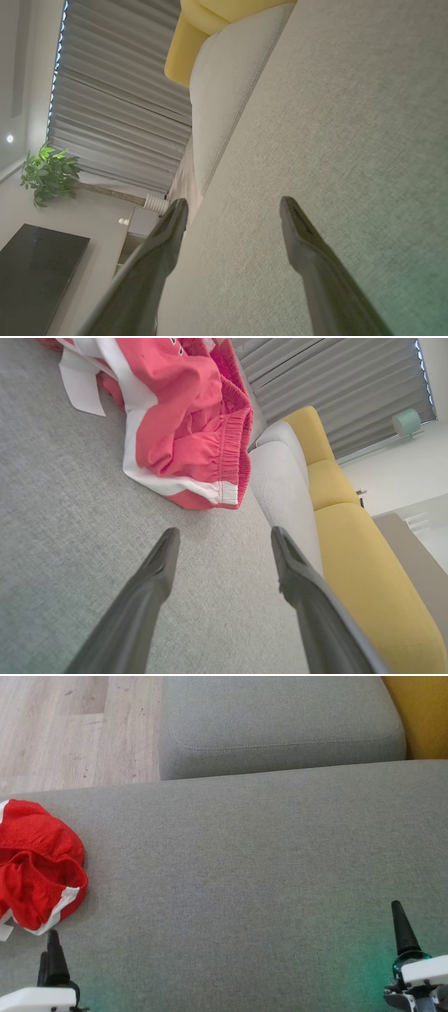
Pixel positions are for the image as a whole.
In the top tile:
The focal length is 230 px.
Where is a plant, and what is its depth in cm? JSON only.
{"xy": [46, 175], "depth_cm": 298.0}
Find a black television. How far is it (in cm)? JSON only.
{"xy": [20, 275], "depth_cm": 211.6}
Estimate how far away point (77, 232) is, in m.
2.920
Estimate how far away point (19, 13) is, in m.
2.501
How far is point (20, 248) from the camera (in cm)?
232.5
